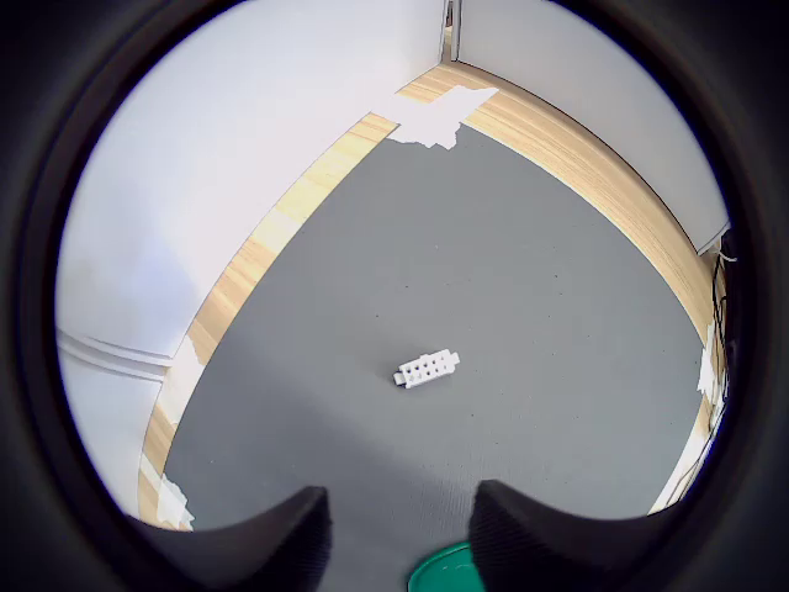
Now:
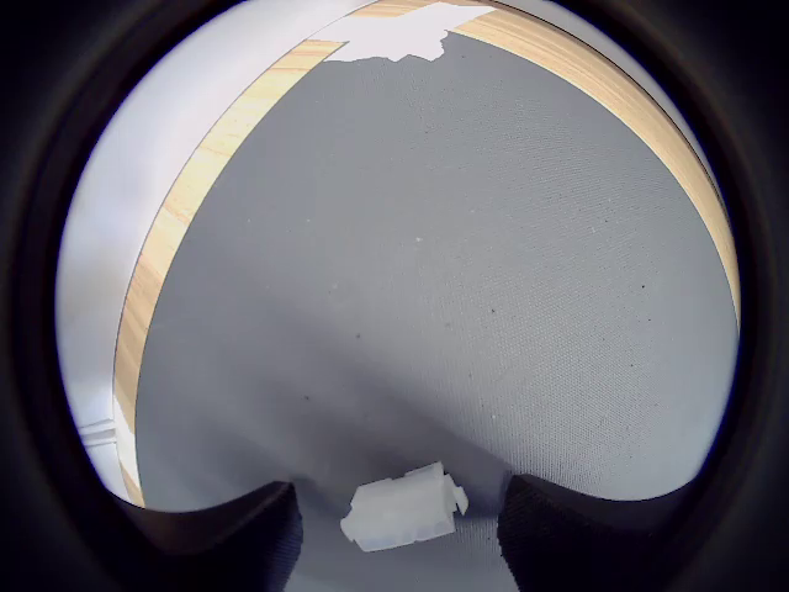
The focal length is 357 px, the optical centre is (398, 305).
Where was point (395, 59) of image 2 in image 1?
[428, 146]
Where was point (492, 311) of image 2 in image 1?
[468, 281]
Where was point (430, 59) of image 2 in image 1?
[448, 148]
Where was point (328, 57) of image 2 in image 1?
[388, 135]
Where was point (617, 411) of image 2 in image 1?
[541, 342]
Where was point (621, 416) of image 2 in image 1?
[546, 346]
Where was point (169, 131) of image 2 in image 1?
[266, 152]
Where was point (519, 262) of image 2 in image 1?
[482, 261]
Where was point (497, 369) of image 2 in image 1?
[470, 308]
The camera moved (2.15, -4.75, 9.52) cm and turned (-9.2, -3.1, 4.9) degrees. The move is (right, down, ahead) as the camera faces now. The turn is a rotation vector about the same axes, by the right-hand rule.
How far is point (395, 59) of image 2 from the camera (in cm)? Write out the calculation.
Match in image 1: (428, 146)
Lens distortion: too large to triangulate
Estimated depth ≈ 9.6 cm
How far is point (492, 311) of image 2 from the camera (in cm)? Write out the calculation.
Match in image 1: (468, 281)
Lens distortion: small
With the camera's turn undone = (468, 281) rotated by (9.2, 3.1, -4.9) degrees = (485, 215)
Parallax in y = 215 - 311 = -96 px
Pixels from centre = 215 - 305 = -90 px
Depth = (focal length · move down - pixels from centre · move ahead) / parallax = (357 · (-4.75) - (-90) · 9.52) / (-96) = (-1695.75 - (-856.8)) / (-96) = -838.95 / (-96) = 8.7 cm
